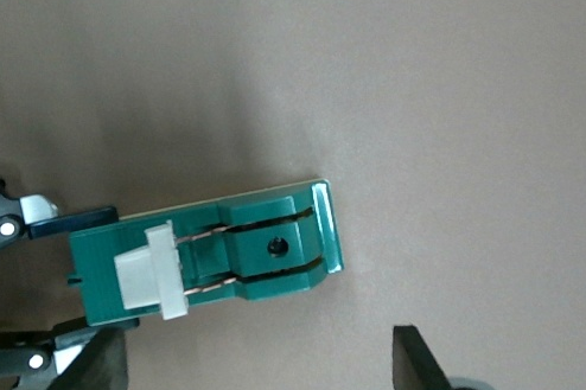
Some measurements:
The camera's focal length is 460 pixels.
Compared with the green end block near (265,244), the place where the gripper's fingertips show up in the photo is lower.
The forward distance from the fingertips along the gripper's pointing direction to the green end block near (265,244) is 3.1 cm.
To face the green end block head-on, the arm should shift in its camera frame up.
